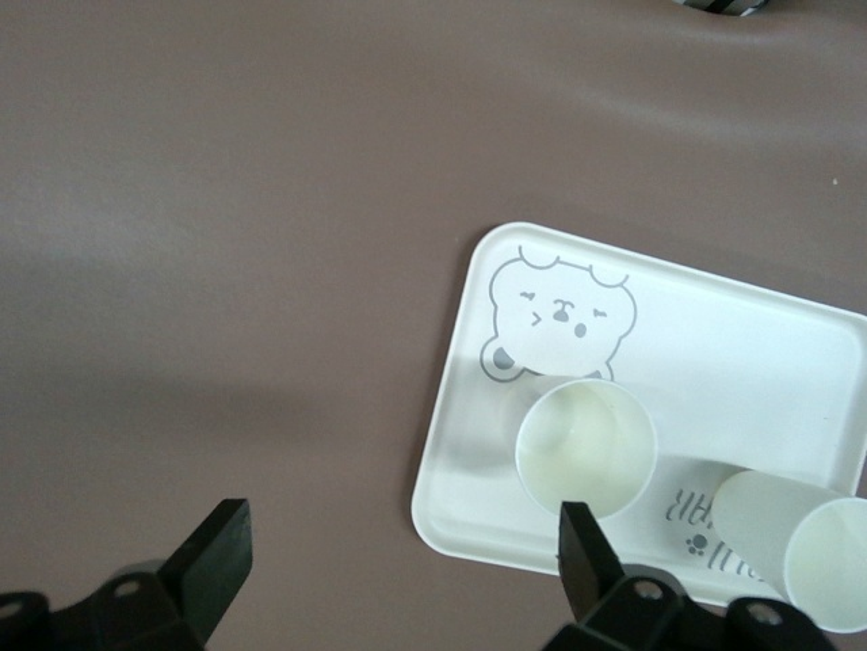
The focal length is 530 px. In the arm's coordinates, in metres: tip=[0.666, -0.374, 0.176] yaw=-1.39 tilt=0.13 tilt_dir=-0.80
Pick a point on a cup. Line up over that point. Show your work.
Cup: pixel (799, 532)
Spot straight below the gripper: (392, 423)
Offset right in the picture ≈ 0.221 m
Offset up in the picture ≈ -0.055 m
Picture right, in the arm's axes = (cos(yaw), sin(yaw)) = (cos(-1.39), sin(-1.39)) = (0.180, -0.984)
Picture up, in the arm's axes = (-sin(yaw), cos(yaw)) = (0.984, 0.180)
Move = offset right × picture right + offset up × picture up = 0.221 × (0.180, -0.984) + (-0.055) × (0.984, 0.180) = (-0.014, -0.227) m
Goal = tip + move = (0.666, -0.374) + (-0.014, -0.227) = (0.652, -0.601) m
Length of the move = √((-0.014)² + (-0.227)²) = 0.227 m
Lined up already (within 0.02 m)? 0.227 ≥ 0.02, so no
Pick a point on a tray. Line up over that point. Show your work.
Tray: pixel (748, 373)
Spot straight below the gripper: (392, 423)
Offset right in the picture ≈ 0.251 m
Offset up in the picture ≈ 0.024 m
Picture right, in the arm's axes = (cos(yaw), sin(yaw)) = (cos(-1.39), sin(-1.39)) = (0.180, -0.984)
Picture up, in the arm's axes = (-sin(yaw), cos(yaw)) = (0.984, 0.180)
Move = offset right × picture right + offset up × picture up = 0.251 × (0.180, -0.984) + 0.024 × (0.984, 0.180) = (0.069, -0.243) m
Goal = tip + move = (0.666, -0.374) + (0.069, -0.243) = (0.735, -0.617) m
Length of the move = √(0.069² + (-0.243)²) = 0.253 m
Lined up already (within 0.02 m)? 0.253 ≥ 0.02, so no
